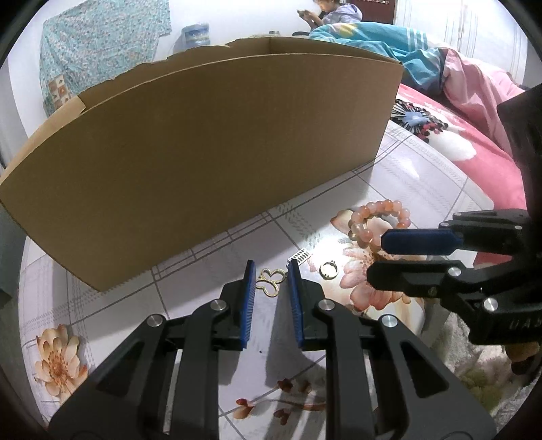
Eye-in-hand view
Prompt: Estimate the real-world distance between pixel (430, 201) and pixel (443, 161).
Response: It's about 3.4 in.

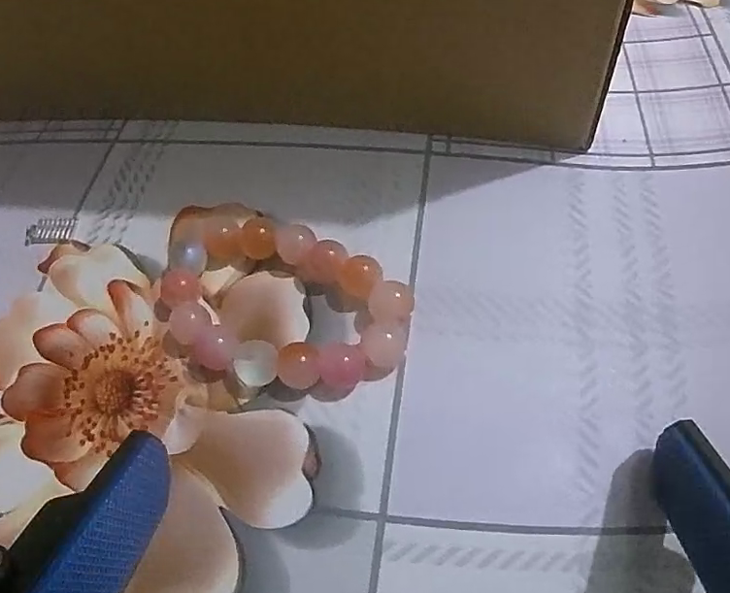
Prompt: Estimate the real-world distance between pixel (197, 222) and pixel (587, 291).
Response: It's about 3.9 in.

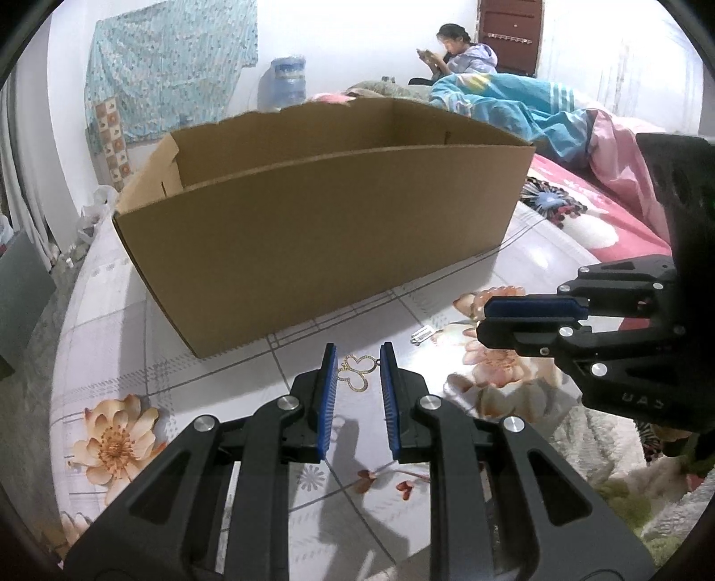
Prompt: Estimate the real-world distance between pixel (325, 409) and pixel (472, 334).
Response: It's about 5.5 in.

